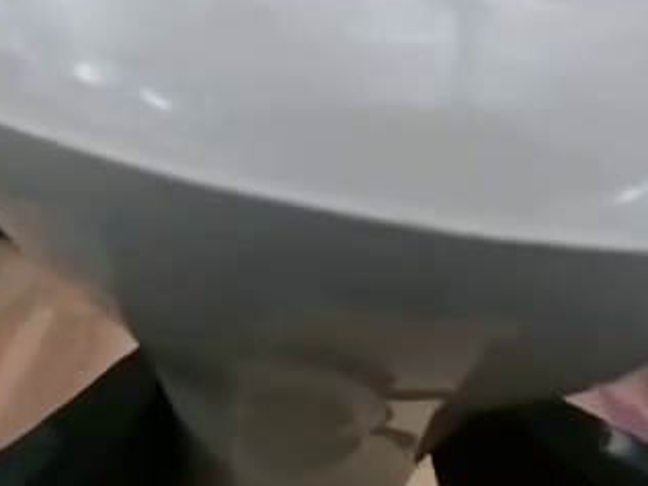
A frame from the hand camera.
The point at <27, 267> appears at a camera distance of 534 mm.
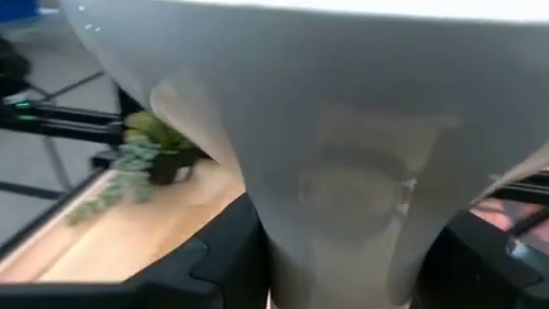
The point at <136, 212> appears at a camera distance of 518 mm.
